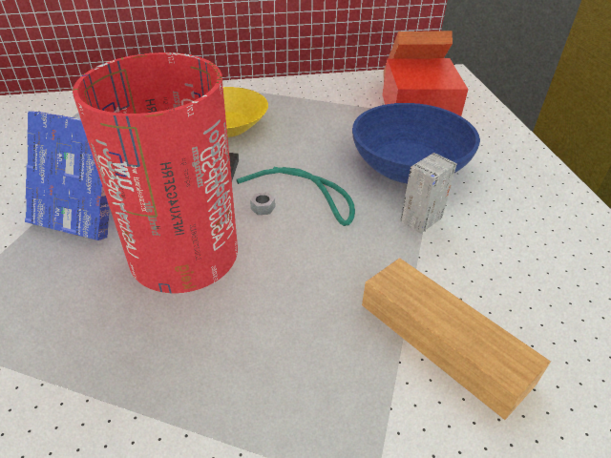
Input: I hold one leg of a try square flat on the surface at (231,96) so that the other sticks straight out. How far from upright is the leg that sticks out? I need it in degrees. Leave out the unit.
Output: 48
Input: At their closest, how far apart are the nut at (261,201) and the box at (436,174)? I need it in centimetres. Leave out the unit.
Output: 14.7
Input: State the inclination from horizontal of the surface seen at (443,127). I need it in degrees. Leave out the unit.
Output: 61
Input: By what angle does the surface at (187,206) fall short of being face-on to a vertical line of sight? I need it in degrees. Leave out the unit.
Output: 90
